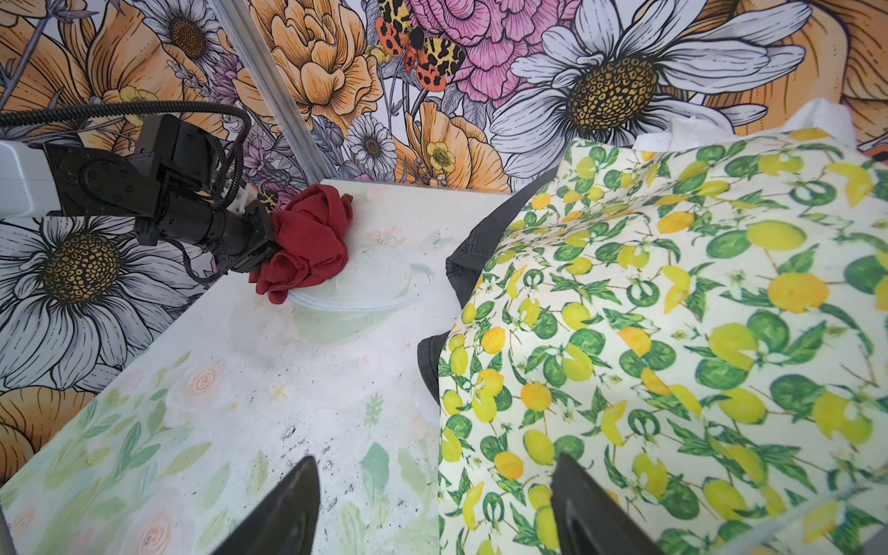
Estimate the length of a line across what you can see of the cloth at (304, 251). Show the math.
Real size ≈ 17.4 cm
Edges: (291, 289), (328, 185)
Size in the image = √((328 - 291)² + (289 - 185)²) = 110 px
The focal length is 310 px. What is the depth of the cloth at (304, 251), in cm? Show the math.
Depth = focal length × real size / size in the image = 310 × 17.4 / 110 = 49.0 cm
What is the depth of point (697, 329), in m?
0.192
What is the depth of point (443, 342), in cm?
31.9
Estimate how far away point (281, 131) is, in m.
0.701
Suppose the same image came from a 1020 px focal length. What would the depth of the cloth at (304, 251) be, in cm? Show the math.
Depth = focal length × real size / size in the image = 1020 × 17.4 / 110 = 161.3 cm
